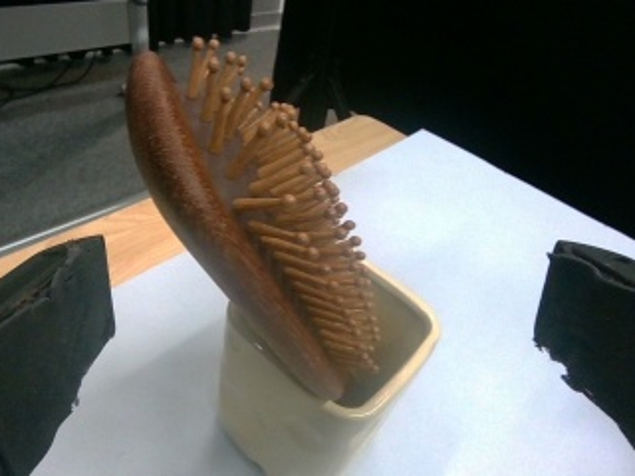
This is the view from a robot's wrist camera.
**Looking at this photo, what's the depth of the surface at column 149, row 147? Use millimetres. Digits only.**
88

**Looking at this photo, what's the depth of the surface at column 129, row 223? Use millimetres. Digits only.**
390

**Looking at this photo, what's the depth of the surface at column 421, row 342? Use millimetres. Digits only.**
205

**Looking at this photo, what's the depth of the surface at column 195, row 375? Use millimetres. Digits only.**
277

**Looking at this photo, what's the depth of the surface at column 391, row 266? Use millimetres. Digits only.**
394

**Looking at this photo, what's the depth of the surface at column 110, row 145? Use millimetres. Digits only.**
1473

